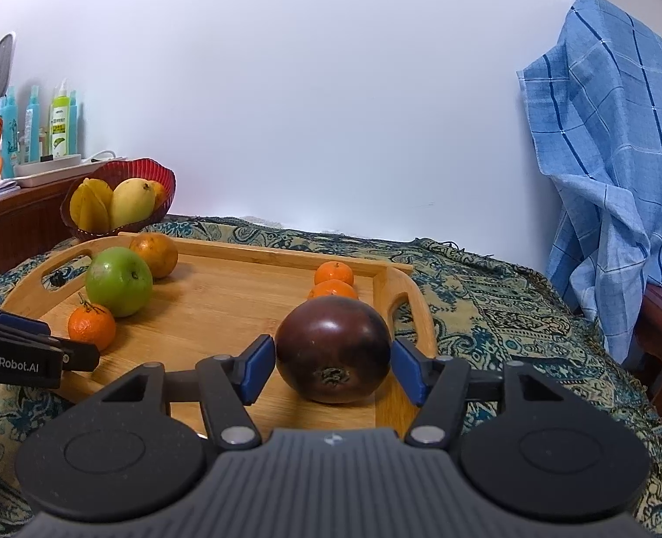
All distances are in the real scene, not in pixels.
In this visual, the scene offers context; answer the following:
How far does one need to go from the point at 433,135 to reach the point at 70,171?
0.720 metres

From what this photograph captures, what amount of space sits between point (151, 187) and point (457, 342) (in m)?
0.461

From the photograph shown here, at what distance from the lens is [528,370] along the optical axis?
80mm

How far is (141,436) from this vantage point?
50 millimetres

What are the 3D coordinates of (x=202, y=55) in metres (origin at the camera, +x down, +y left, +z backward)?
(-0.457, 0.279, -0.550)

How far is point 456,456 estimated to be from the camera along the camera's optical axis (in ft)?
0.172

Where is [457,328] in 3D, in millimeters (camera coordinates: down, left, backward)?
(56, -118, -287)

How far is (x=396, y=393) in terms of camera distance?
6.74 inches

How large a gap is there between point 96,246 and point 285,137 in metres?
0.418

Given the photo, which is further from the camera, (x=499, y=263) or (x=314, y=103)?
(x=314, y=103)

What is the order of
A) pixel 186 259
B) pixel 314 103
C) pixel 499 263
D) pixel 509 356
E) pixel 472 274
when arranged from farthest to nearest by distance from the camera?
1. pixel 314 103
2. pixel 499 263
3. pixel 472 274
4. pixel 186 259
5. pixel 509 356

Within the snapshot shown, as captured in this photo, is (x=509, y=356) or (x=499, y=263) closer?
(x=509, y=356)

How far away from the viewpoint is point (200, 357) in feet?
0.694

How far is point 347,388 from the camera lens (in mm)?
143

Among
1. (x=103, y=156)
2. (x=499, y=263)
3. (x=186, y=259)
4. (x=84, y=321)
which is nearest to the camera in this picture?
(x=84, y=321)

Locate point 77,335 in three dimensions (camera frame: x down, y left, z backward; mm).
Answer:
(48, 180, -175)

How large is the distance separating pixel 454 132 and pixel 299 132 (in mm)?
304

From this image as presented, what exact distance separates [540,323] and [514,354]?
0.313 ft

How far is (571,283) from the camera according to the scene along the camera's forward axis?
1.526 feet

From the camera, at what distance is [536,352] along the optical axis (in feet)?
0.856

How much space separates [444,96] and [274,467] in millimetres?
649

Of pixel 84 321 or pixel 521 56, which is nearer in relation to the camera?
pixel 84 321

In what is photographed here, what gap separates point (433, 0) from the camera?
0.455m
